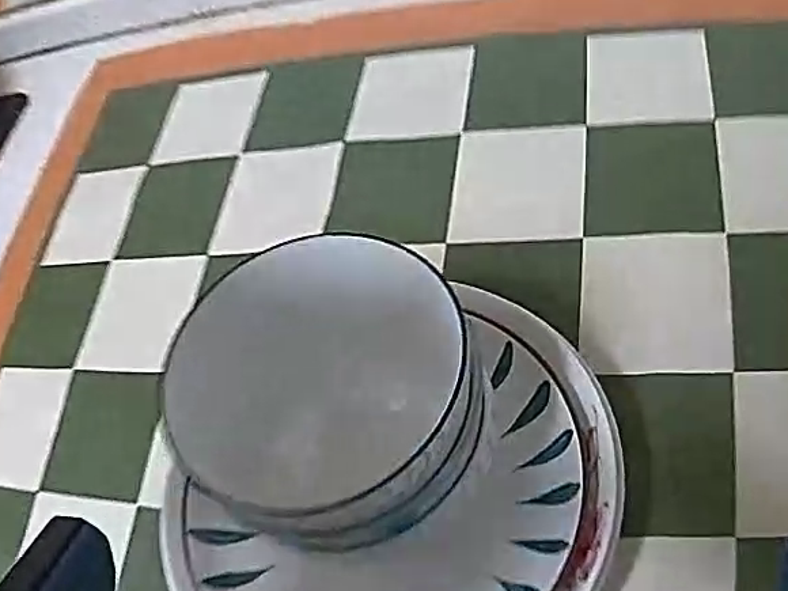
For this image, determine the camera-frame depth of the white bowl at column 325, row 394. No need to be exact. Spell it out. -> twenty-eight centimetres
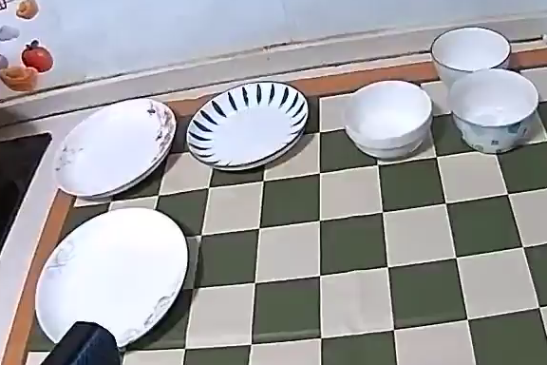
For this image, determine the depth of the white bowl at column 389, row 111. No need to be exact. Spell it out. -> seventy-six centimetres
